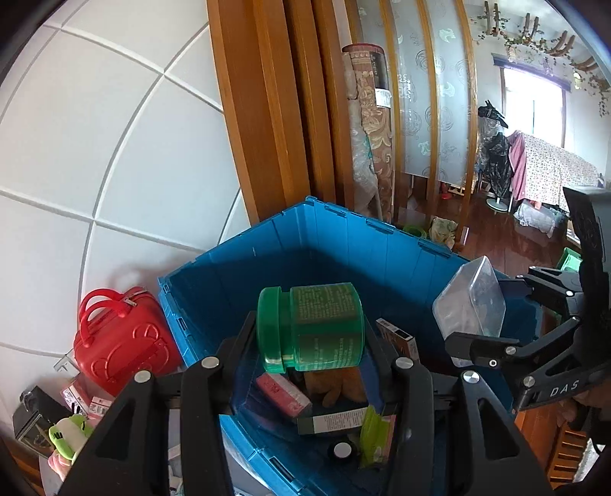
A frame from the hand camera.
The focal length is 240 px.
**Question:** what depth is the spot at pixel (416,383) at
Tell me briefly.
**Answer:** That's 6.1 centimetres.

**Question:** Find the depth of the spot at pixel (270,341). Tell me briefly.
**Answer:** 9.1 centimetres, roughly.

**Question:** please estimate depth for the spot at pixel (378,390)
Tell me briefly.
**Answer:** I'd estimate 6.8 centimetres.

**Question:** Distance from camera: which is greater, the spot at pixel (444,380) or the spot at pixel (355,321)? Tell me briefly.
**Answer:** The spot at pixel (355,321) is deeper.

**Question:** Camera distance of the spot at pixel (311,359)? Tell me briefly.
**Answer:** The depth is 9.2 centimetres.

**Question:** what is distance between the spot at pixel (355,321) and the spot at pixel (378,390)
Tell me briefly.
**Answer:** Straight line: 3.1 centimetres.

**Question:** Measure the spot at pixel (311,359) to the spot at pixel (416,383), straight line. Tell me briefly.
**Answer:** Just about 4.5 centimetres.

